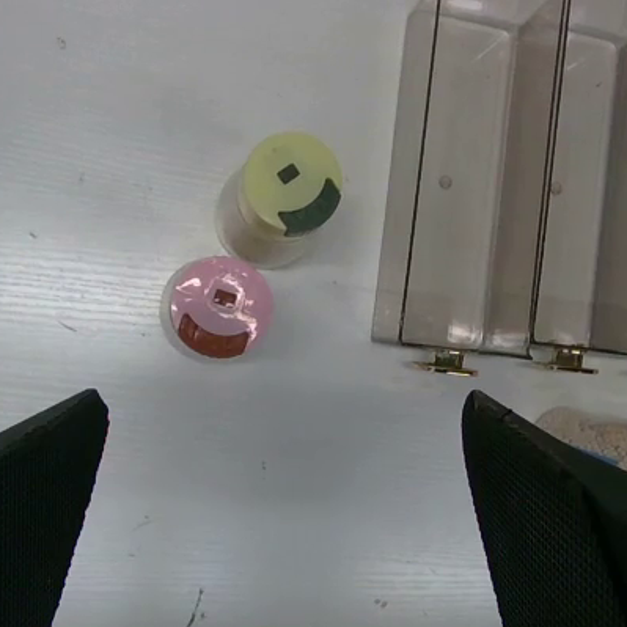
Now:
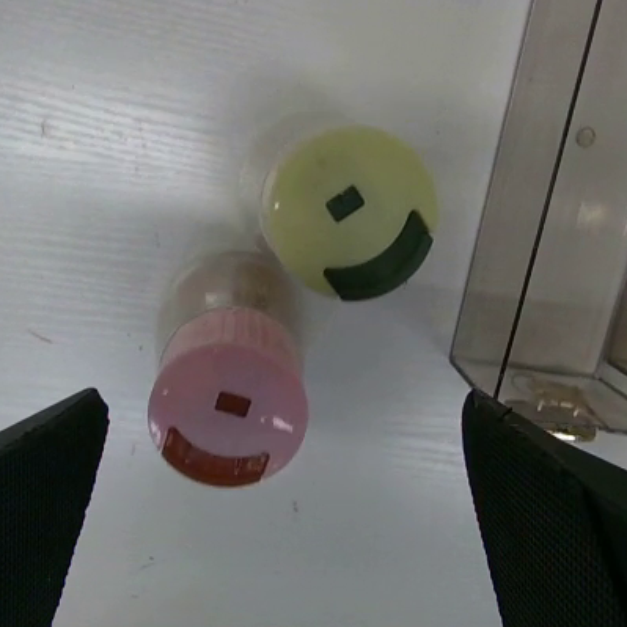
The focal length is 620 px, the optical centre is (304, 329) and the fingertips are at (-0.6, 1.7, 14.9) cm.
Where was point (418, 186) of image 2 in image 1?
[330, 163]
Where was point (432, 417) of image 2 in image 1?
[364, 379]
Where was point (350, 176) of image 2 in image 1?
[290, 158]
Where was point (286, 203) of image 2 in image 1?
[255, 174]
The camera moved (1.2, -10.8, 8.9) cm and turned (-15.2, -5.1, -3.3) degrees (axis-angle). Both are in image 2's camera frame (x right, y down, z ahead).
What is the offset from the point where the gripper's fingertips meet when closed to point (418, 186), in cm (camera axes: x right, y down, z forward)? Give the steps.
Same point in image 1: (330, 163)
Lens distortion: small
Without the rotation = (330, 163) rotated by (15.2, 5.1, 3.3) degrees = (408, -30)
Disparity in y = -30 - 186 = -216 px
Pixels from centre = -30 - 329 = -359 px
Depth = (focal length * move down - pixels from centre * move ahead) / disparity = (620 * (-10.8) - (-359) * 8.9) / (-216) = (-6696 - (-3195.1)) / (-216) = -3500.9 / (-216) = 16.2 cm
Right of the camera = (x - centre x) * depth / focal length = (418 - 304) * 16.2 / 620 = 3.0 cm
Down from the camera = (y - centre y) * depth / focal length = (186 - 329) * 16.2 / 620 = -3.7 cm
From the fingertips = (right, down, depth) - fingertips = (3.0, -3.7, 16.2) - (-0.6, 1.7, 14.9) = (3.6, -5.4, 1.3) cm
Is that point where the fingertips would close? no
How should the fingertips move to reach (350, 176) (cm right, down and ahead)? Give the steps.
Same point in image 1: (290, 158)
Lens distortion: small
Without the rotation = (290, 158) rotated by (15.2, 5.1, 3.3) degrees = (363, -38)
Disparity in y = -38 - 176 = -214 px
Pixels from centre = -38 - 329 = -367 px
Depth = (focal length * move down - pixels from centre * move ahead) / disparity = (620 * (-10.8) - (-367) * 8.9) / (-214) = (-6696 - (-3266.3)) / (-214) = -3429.7 / (-214) = 16.0 cm
Right of the camera = (x - centre x) * depth / focal length = (350 - 304) * 16.0 / 620 = 1.2 cm
Down from the camera = (y - centre y) * depth / focal length = (176 - 329) * 16.0 / 620 = -3.9 cm
From the fingertips = (right, down, depth) - fingertips = (1.2, -3.9, 16.0) - (-0.6, 1.7, 14.9) = (1.8, -5.6, 1.1) cm
Is that point where the fingertips would close? no
